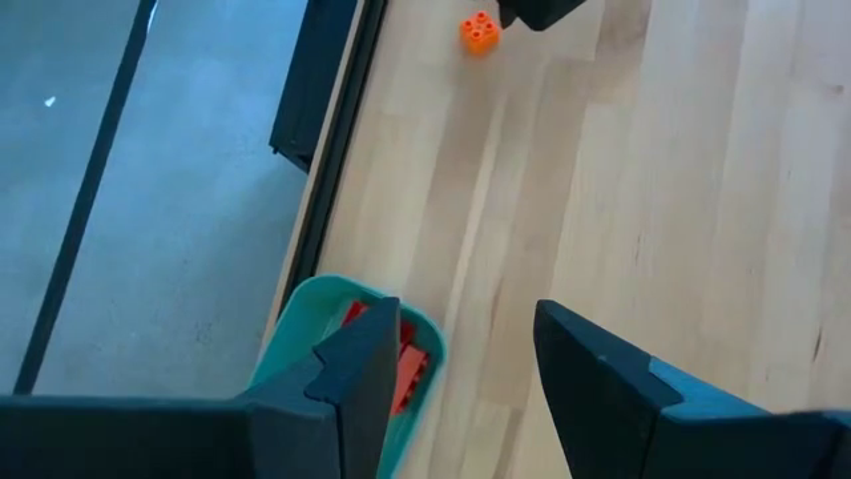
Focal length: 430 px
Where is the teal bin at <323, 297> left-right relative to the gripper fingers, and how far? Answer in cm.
left 11.1 cm
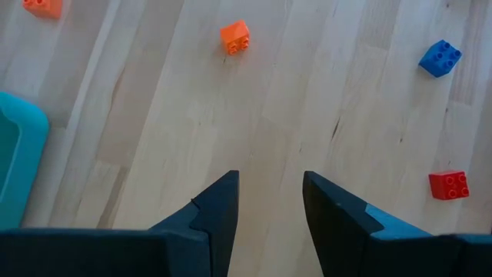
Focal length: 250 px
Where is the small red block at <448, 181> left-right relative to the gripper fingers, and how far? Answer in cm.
right 24.0 cm
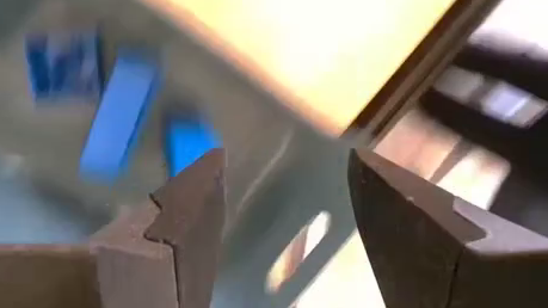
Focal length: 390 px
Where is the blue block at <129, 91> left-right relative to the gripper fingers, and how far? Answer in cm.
left 7.0 cm
